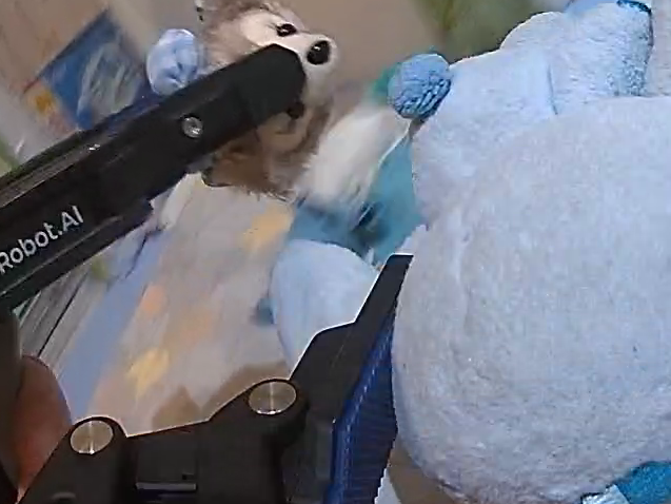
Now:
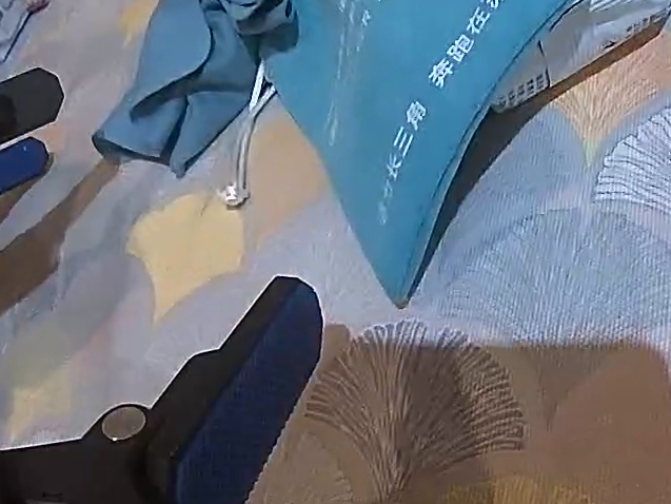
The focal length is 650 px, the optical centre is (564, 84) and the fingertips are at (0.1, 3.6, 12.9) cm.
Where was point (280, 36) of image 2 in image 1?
[377, 236]
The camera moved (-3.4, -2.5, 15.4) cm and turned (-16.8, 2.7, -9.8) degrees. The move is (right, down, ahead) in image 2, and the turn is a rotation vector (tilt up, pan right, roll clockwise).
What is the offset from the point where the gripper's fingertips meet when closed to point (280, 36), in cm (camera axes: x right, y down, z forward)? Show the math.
Same point in image 1: (377, 236)
Lens distortion: noticeable, but triangulation still works here
With the camera's turn undone = (377, 236) rotated by (16.8, -2.7, 9.8) degrees = (340, 8)
Parallax in x = 340 - 280 = 60 px
Pixels from centre = 340 - 564 = -224 px
Depth = (focal length × move right - pixels from centre × move ahead) / parallax = (650 × (-3.4) - (-224) × 15.4) / 60 = (-2210 - (-3449.6)) / 60 = 1239.6 / 60 = 20.7 cm
Right of the camera ≈ -9.7 cm
Down from the camera ≈ -1.7 cm
Offset = (right, down, depth) - fingertips = (-9.7, -1.7, 20.7) - (0.1, 3.6, 12.9) = (-9.8, -5.3, 7.8) cm
Is that point where the fingertips would close? no
